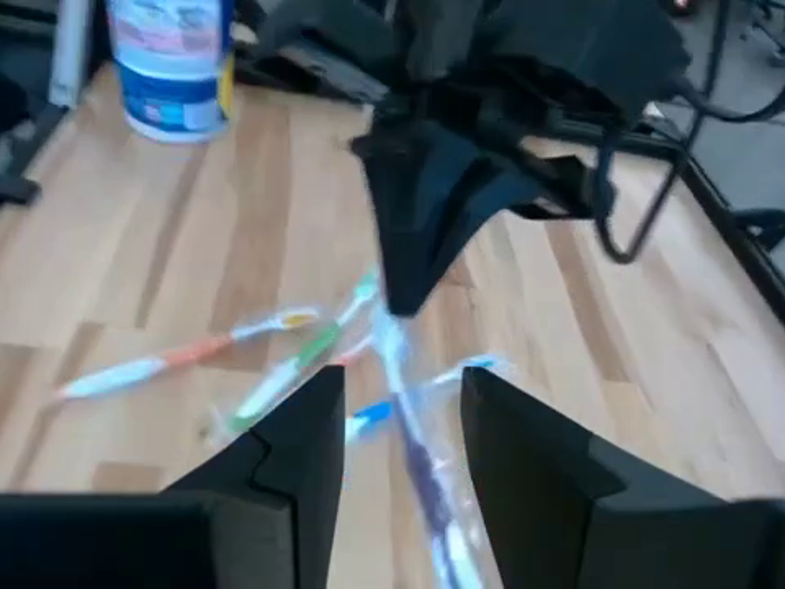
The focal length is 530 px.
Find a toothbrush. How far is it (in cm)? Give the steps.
Location: (136, 370)
Endpoints: (59, 397), (317, 311)
Apparent size = sqrt((317 - 59)**2 + (397 - 311)**2) = 272 px
Real size ~ 18.7 cm
Depth = focal length * real size / apparent size = 530 * 18.7 / 272 = 36.4 cm
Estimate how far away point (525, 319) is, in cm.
46.1
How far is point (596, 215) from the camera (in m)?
0.26
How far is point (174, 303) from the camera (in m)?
0.40
